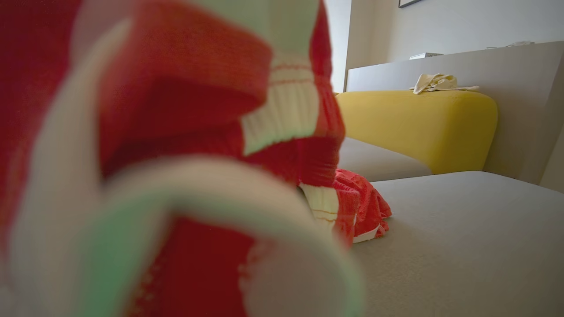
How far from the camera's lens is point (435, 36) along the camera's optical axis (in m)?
1.613

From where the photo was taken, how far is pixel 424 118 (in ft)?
3.313

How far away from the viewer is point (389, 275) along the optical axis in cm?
31.8

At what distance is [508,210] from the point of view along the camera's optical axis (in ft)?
1.628

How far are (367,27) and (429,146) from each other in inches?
66.31

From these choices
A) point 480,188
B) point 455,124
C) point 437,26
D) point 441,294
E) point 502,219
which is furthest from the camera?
point 437,26

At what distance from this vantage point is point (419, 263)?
339 millimetres

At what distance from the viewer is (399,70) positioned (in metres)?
1.463

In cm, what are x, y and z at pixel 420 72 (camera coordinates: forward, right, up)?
(130.9, 84.7, 52.4)

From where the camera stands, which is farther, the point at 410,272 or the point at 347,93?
the point at 347,93

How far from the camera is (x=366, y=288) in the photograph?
0.983ft

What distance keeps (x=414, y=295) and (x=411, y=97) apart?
1068 mm

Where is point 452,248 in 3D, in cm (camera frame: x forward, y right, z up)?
(36.8, 29.4, -15.4)

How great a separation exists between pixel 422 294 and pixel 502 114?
3.393 ft

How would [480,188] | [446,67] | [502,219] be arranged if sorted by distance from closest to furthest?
[502,219] < [480,188] < [446,67]

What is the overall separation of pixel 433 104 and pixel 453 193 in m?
0.572

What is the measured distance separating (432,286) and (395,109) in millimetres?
1061

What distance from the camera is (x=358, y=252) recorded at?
360 millimetres

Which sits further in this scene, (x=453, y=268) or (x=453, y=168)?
(x=453, y=168)

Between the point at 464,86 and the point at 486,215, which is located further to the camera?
the point at 464,86

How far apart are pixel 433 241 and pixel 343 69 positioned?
2.044 meters

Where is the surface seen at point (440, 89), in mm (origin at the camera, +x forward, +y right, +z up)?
(1067, 790, 345)

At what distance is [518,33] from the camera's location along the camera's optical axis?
115.5cm
